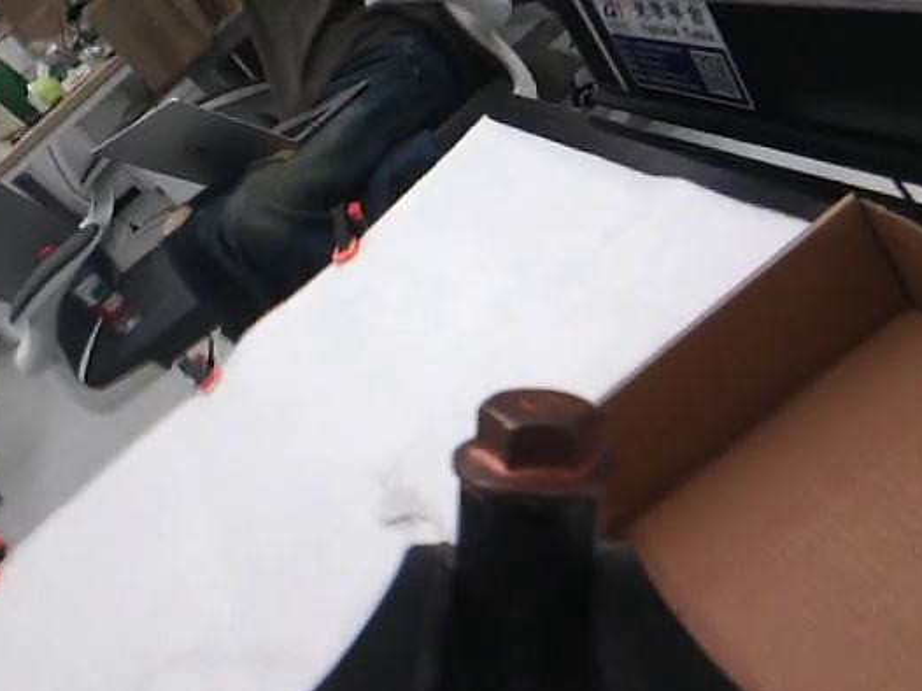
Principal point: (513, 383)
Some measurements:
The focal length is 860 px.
**Determine the vector, in centimeters, from the camera's origin to the rusty bolt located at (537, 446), with components along x right, y down, z forward.**
0.2, 0.7, 10.0

